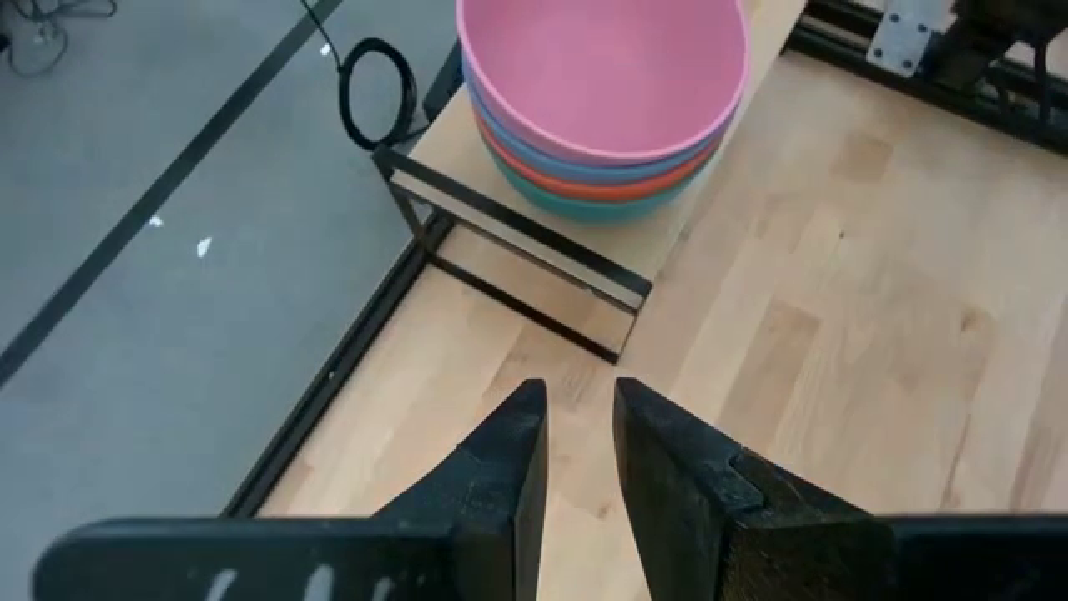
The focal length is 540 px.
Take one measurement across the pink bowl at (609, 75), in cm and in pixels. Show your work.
Real span ≈ 13.9 cm
Edges: (476, 82), (743, 82)
Span in the image = 743 − 476 = 267 px
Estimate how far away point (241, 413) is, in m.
1.321
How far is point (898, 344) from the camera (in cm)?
48.7
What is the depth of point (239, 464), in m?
1.282
